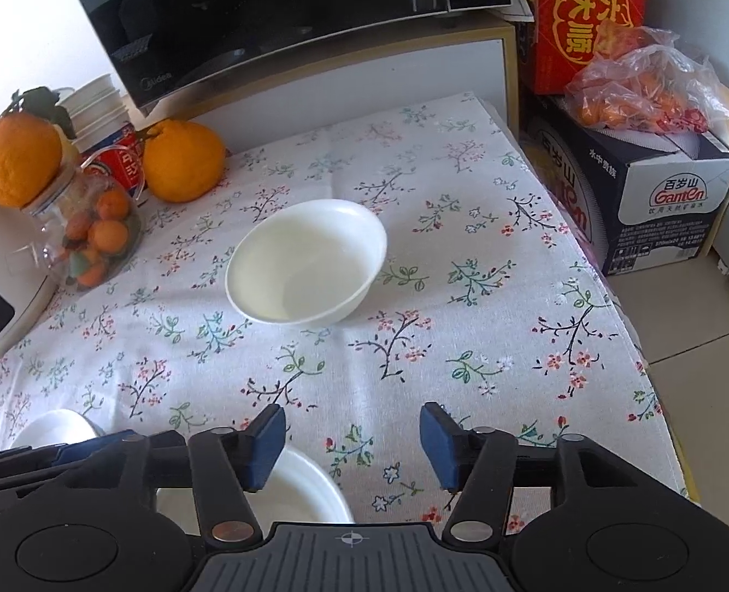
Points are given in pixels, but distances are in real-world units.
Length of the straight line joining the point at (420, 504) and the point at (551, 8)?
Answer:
0.668 m
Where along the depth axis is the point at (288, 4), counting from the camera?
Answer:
0.346 m
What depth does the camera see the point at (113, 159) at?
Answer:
0.417 m
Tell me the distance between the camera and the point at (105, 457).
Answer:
0.072 m
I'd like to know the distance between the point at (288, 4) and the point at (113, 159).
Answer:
0.279 m
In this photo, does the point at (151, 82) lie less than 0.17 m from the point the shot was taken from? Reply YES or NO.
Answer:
NO
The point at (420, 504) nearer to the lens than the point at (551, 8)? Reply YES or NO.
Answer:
YES
